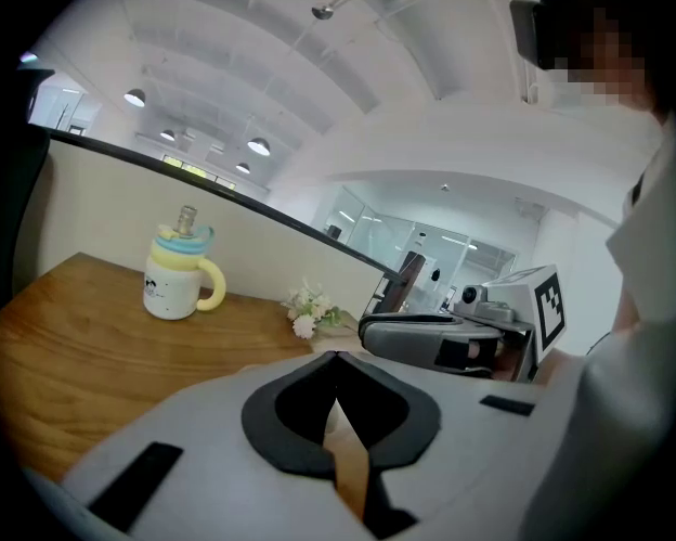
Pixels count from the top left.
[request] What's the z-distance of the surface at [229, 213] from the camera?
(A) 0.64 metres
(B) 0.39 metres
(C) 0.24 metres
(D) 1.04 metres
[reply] (B) 0.39 metres
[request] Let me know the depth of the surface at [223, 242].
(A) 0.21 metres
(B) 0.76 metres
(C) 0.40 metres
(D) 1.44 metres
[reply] (C) 0.40 metres
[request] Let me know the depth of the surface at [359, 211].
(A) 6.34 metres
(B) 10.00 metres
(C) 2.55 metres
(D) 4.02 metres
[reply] (D) 4.02 metres
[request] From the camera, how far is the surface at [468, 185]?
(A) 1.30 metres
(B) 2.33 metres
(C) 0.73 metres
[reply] (A) 1.30 metres
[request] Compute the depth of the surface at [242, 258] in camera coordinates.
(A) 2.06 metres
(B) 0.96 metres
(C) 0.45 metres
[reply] (C) 0.45 metres
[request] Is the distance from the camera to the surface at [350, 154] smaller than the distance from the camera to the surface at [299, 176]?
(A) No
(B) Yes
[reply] (B) Yes
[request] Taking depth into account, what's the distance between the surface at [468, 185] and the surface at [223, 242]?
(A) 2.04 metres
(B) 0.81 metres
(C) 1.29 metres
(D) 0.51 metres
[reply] (A) 2.04 metres
